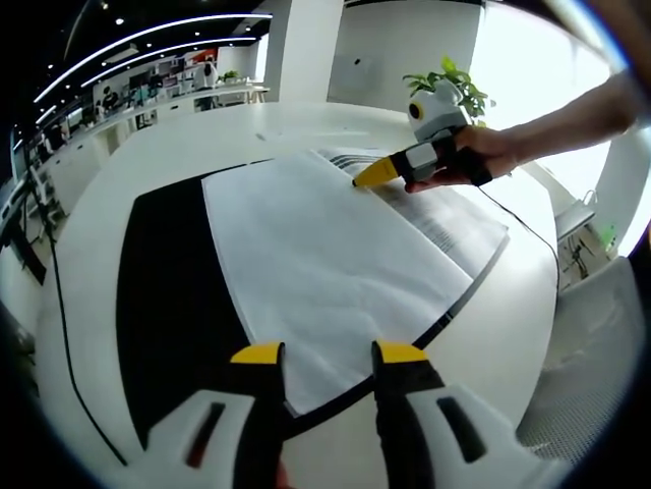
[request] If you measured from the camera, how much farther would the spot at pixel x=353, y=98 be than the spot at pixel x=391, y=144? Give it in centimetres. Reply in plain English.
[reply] By about 227.4 centimeters.
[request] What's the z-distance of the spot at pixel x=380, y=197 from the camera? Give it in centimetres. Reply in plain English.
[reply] 25.0 centimeters, roughly.
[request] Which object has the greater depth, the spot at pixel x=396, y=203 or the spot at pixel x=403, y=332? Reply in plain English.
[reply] The spot at pixel x=396, y=203.
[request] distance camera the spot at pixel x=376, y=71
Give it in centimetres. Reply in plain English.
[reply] 224.1 centimeters.
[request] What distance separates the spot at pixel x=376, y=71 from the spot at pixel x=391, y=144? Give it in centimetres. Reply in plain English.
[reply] 285.6 centimeters
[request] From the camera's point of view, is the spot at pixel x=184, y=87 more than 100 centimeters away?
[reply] yep
